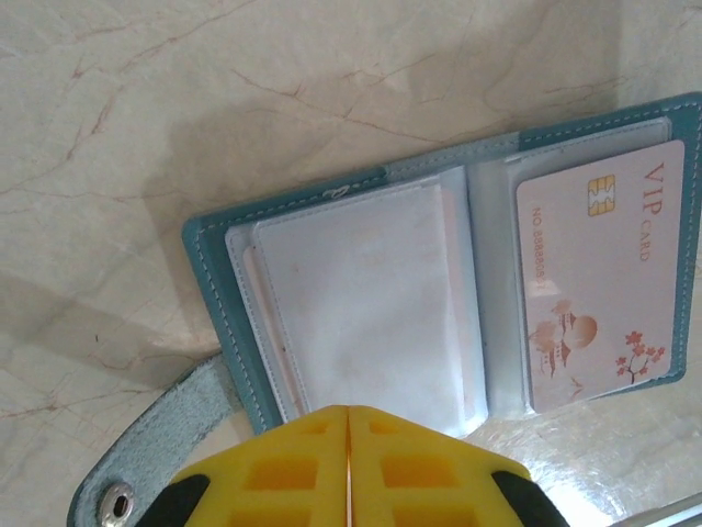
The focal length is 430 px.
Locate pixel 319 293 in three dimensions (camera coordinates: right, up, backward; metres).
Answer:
(-0.007, -0.008, -0.119)

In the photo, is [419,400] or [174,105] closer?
[174,105]

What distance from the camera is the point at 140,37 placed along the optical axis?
0.321 feet

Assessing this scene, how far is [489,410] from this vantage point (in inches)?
6.02

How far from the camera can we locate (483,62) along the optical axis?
0.400 feet

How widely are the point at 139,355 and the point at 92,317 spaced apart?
1.6cm

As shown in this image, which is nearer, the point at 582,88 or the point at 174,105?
the point at 174,105

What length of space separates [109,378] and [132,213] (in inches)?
1.92

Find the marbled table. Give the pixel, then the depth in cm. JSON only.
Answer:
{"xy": [154, 98], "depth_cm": 10.2}

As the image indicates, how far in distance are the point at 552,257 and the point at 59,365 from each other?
5.84 inches

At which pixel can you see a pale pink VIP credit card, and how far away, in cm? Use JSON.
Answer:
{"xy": [599, 291], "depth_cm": 14.1}

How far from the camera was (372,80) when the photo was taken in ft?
0.378

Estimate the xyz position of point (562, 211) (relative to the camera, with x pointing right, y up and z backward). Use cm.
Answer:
(6.6, 1.6, -13.0)

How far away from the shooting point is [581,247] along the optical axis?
0.445 ft

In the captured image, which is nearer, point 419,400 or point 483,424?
point 419,400

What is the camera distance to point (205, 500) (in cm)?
5.8

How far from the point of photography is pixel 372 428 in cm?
7.8

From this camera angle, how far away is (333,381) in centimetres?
13.0

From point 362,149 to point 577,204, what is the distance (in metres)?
0.067

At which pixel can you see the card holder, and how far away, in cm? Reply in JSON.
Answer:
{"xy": [362, 298], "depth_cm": 12.2}
